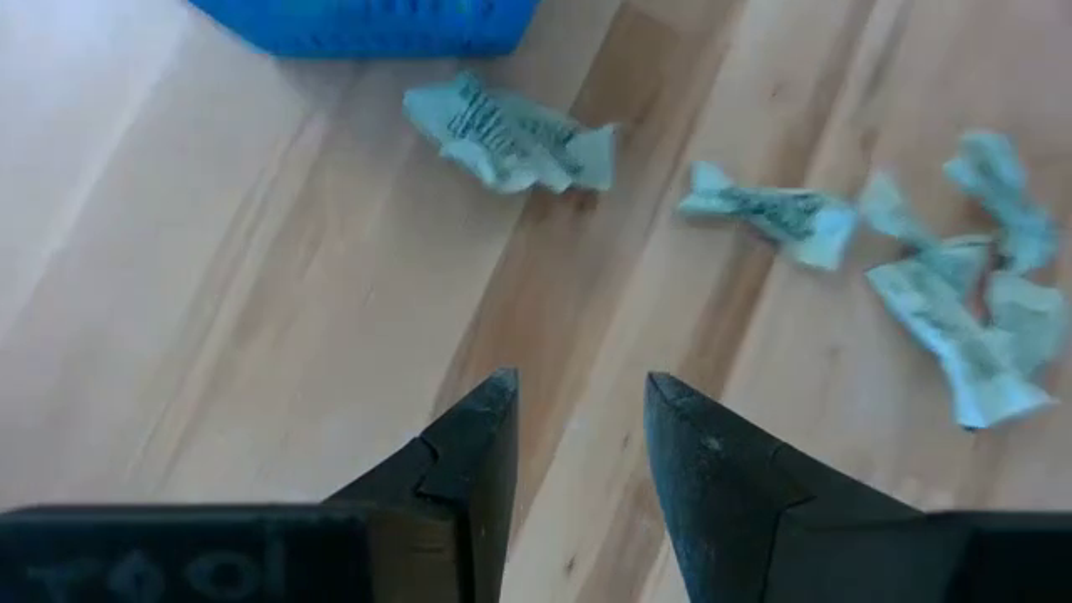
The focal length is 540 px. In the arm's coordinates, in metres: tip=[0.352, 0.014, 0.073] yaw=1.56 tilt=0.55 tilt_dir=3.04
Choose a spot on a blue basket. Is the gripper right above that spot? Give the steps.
Blue basket: at (298, 27)
Going straight down, the gripper lands at: (559, 406)
Gap right in the image ≈ -0.083 m
Gap up in the image ≈ 0.114 m
Image right, in the arm's axes = (cos(yaw), sin(yaw)) = (cos(1.56), sin(1.56)) = (0.011, 1.000)
Image up, in the arm's axes = (-sin(yaw), cos(yaw)) = (-1.000, 0.011)
Move = gap right × image right + gap up × image up = -0.083 × (0.011, 1.000) + 0.114 × (-1.000, 0.011) = (-0.115, -0.082) m
Goal = tip + move = (0.352, 0.014) + (-0.115, -0.082) = (0.237, -0.068) m
Length of the move = √((-0.115)² + (-0.082)²) = 0.141 m
Lined up (within 0.02 m)? 0.141 ≥ 0.02, so no
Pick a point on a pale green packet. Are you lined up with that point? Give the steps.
Pale green packet: at (508, 136)
Going straight down, the gripper lands at: (559, 406)
Gap right in the image ≈ -0.018 m
Gap up in the image ≈ 0.086 m
Image right, in the arm's axes = (cos(yaw), sin(yaw)) = (cos(1.56), sin(1.56)) = (0.011, 1.000)
Image up, in the arm's axes = (-sin(yaw), cos(yaw)) = (-1.000, 0.011)
Move = gap right × image right + gap up × image up = -0.018 × (0.011, 1.000) + 0.086 × (-1.000, 0.011) = (-0.086, -0.017) m
Goal = tip + move = (0.352, 0.014) + (-0.086, -0.017) = (0.266, -0.003) m
Length of the move = √((-0.086)² + (-0.017)²) = 0.088 m
Lined up (within 0.02 m)? 0.088 ≥ 0.02, so no
